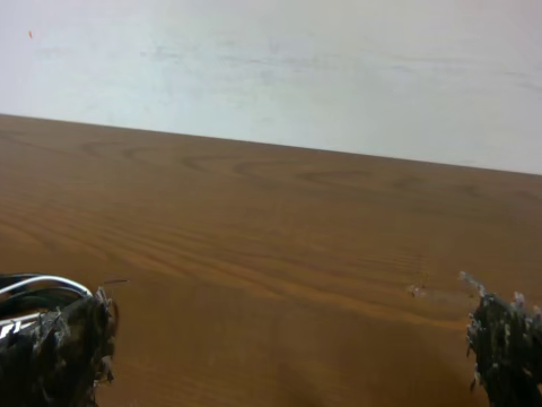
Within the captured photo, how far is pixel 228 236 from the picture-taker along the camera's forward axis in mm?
416

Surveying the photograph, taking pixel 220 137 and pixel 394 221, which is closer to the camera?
pixel 394 221

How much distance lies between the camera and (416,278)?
35.1cm

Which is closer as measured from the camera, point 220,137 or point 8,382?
point 8,382

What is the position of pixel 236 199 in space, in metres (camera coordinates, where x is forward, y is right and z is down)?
(0.486, -0.045, -0.005)

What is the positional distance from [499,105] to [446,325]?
365 mm

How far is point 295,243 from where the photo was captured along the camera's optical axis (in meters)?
0.40

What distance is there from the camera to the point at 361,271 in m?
0.36

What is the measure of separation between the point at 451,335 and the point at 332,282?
10.9cm

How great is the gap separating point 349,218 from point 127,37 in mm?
500

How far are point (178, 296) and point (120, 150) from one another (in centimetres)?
38.3

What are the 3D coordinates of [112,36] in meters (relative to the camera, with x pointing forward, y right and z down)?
(0.645, -0.277, -0.292)

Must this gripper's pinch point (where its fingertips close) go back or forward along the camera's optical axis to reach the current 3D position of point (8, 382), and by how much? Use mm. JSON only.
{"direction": "back", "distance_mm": 27}

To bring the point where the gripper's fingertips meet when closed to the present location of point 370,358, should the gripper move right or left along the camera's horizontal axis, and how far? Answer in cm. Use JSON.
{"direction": "right", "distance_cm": 7.4}

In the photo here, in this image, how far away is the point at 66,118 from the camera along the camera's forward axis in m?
0.77

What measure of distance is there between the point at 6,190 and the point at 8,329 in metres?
0.30

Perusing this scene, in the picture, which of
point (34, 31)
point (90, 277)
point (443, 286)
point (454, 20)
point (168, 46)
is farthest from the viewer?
point (34, 31)

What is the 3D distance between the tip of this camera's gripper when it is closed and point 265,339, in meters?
0.21

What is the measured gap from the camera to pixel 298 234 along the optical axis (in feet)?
1.37

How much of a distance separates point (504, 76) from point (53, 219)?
62.0 centimetres

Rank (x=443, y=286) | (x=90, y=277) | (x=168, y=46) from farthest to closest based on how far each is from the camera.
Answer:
1. (x=168, y=46)
2. (x=90, y=277)
3. (x=443, y=286)

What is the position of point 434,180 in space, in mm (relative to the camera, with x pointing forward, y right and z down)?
(521, 236, -33)

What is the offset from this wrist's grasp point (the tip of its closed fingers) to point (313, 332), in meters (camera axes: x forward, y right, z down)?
(0.205, 0.032, 0.072)

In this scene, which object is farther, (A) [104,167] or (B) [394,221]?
(A) [104,167]

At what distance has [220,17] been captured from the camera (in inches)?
22.50

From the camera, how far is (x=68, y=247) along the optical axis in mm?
407

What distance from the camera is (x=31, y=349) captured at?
0.243 feet
